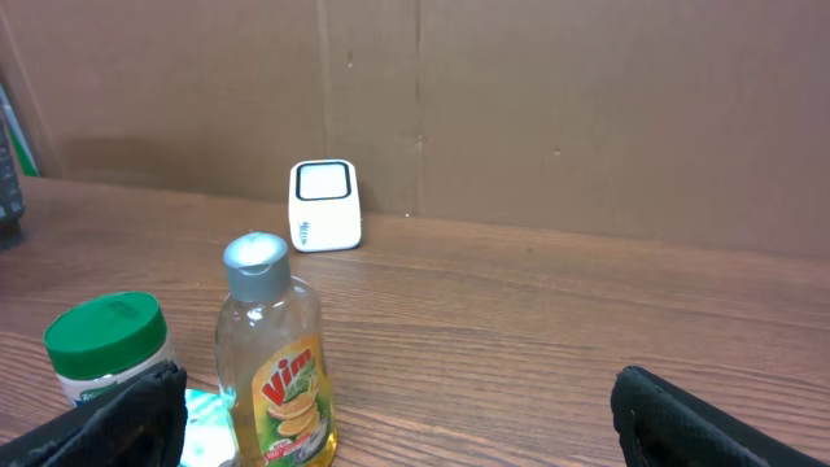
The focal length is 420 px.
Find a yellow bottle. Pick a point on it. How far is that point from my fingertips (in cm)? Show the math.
Where the fingertips would meet: pixel (410, 386), depth ≈ 9.5 cm
Yellow bottle: pixel (275, 387), depth ≈ 22.7 cm
Ahead = object depth - fingertip depth = 22.7 - 9.5 = 13.2 cm
Right of the fingertips ≈ -7.3 cm
Down from the fingertips ≈ 4.9 cm
Total distance = √(ahead² + right² + down²) = √(13.2² + (-7.3)² + 4.9²) = 15.9 cm
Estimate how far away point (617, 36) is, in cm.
49.0
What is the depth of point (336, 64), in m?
0.596
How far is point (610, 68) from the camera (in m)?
0.505
